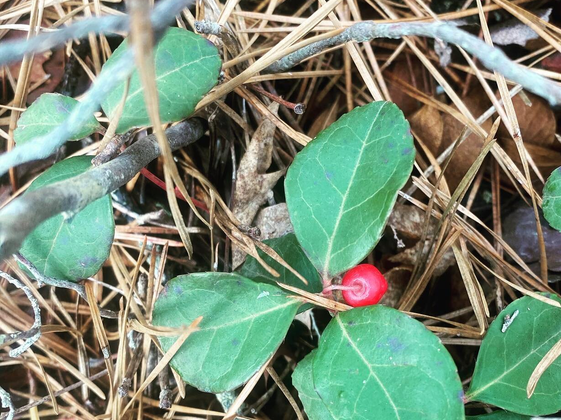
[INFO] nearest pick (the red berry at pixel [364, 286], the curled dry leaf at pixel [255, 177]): red berry
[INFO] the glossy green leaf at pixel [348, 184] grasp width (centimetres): 2.0
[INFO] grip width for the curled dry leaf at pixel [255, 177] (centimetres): 0.9
